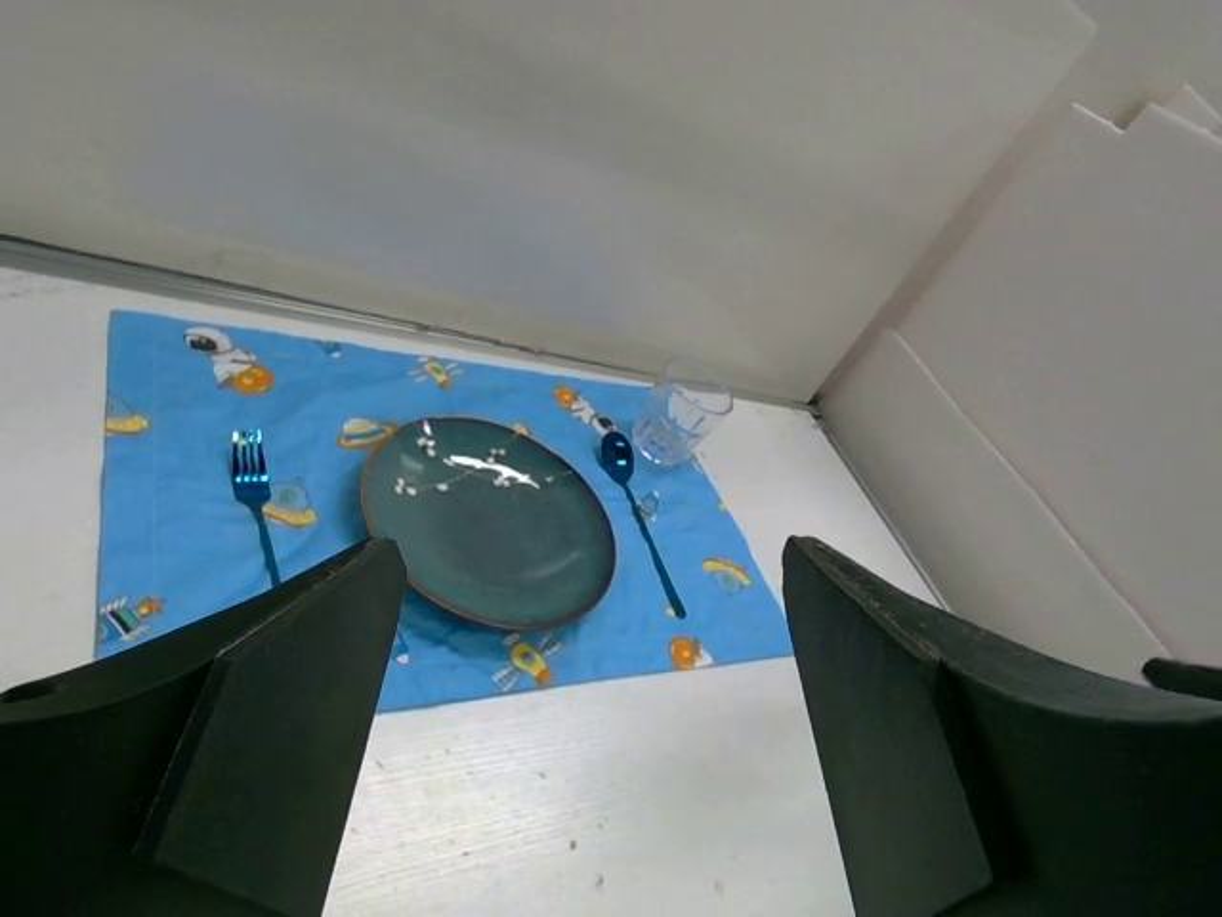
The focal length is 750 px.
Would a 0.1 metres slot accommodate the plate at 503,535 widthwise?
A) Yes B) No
B
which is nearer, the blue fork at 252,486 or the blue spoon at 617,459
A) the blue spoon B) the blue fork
B
